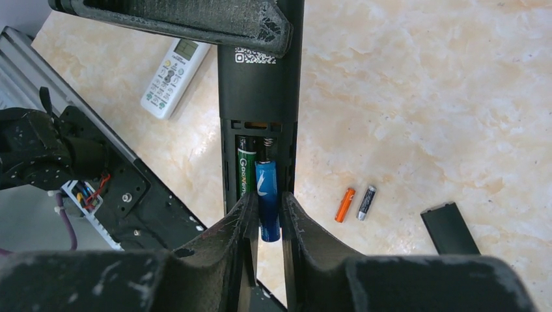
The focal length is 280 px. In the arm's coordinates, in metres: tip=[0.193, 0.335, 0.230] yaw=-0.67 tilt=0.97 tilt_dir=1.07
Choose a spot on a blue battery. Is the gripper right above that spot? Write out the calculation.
Blue battery: at (265, 195)
Where the gripper would land: (268, 196)
Error right in the picture ≈ 0.002 m
Error up in the picture ≈ 0.001 m
Picture right, in the arm's axes = (cos(yaw), sin(yaw)) = (cos(-0.67), sin(-0.67)) = (0.784, -0.621)
Picture up, in the arm's axes = (-sin(yaw), cos(yaw)) = (0.621, 0.784)
Move = error right × picture right + error up × picture up = 0.002 × (0.784, -0.621) + 0.001 × (0.621, 0.784) = (0.002, 0.000) m
New position = tip + move = (0.193, 0.335) + (0.002, 0.000) = (0.195, 0.335) m
Length of the move = √(0.002² + 0.000²) = 0.002 m
Lined up (within 0.02 m)? 0.002 < 0.02, so yes
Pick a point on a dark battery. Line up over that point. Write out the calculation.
Dark battery: at (366, 202)
Where the gripper would land: (268, 196)
Error right in the picture ≈ 0.064 m
Error up in the picture ≈ -0.017 m
Picture right, in the arm's axes = (cos(yaw), sin(yaw)) = (cos(-0.67), sin(-0.67)) = (0.784, -0.621)
Picture up, in the arm's axes = (-sin(yaw), cos(yaw)) = (0.621, 0.784)
Move = error right × picture right + error up × picture up = 0.064 × (0.784, -0.621) + (-0.017) × (0.621, 0.784) = (0.040, -0.053) m
New position = tip + move = (0.193, 0.335) + (0.040, -0.053) = (0.233, 0.282) m
Length of the move = √(0.040² + (-0.053)²) = 0.066 m
Lined up to begin with (within 0.02 m)? 0.066 ≥ 0.02, so no
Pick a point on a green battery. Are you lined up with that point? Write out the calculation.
Green battery: at (245, 170)
Where the gripper would land: (268, 196)
Error right in the picture ≈ -0.010 m
Error up in the picture ≈ 0.014 m
Picture right, in the arm's axes = (cos(yaw), sin(yaw)) = (cos(-0.67), sin(-0.67)) = (0.784, -0.621)
Picture up, in the arm's axes = (-sin(yaw), cos(yaw)) = (0.621, 0.784)
Move = error right × picture right + error up × picture up = -0.010 × (0.784, -0.621) + 0.014 × (0.621, 0.784) = (0.001, 0.017) m
New position = tip + move = (0.193, 0.335) + (0.001, 0.017) = (0.194, 0.352) m
Length of the move = √(0.001² + 0.017²) = 0.017 m
Lined up (within 0.02 m)? 0.017 < 0.02, so yes
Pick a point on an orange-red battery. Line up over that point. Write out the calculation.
Orange-red battery: at (344, 205)
Where the gripper would land: (268, 196)
Error right in the picture ≈ 0.039 m
Error up in the picture ≈ -0.020 m
Picture right, in the arm's axes = (cos(yaw), sin(yaw)) = (cos(-0.67), sin(-0.67)) = (0.784, -0.621)
Picture up, in the arm's axes = (-sin(yaw), cos(yaw)) = (0.621, 0.784)
Move = error right × picture right + error up × picture up = 0.039 × (0.784, -0.621) + (-0.020) × (0.621, 0.784) = (0.018, -0.040) m
New position = tip + move = (0.193, 0.335) + (0.018, -0.040) = (0.211, 0.295) m
Length of the move = √(0.018² + (-0.040)²) = 0.044 m
Lined up to begin with (within 0.02 m)? 0.044 ≥ 0.02, so no
